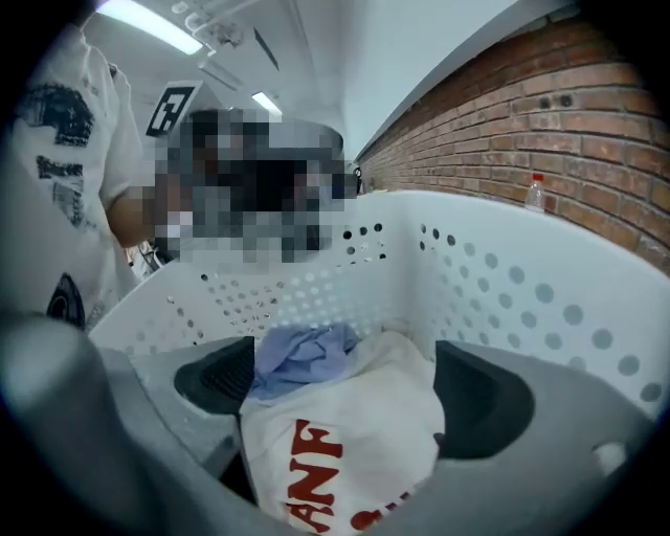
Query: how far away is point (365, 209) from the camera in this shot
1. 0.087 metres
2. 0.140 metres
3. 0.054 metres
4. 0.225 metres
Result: 2.
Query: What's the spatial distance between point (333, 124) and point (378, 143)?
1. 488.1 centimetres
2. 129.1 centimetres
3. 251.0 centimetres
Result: 3.
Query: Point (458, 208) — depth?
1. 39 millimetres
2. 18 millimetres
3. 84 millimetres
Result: 3.
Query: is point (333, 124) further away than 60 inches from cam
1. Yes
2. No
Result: 1.
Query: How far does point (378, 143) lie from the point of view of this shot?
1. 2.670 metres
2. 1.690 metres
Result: 2.
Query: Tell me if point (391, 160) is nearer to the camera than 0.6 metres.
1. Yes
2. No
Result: 2.
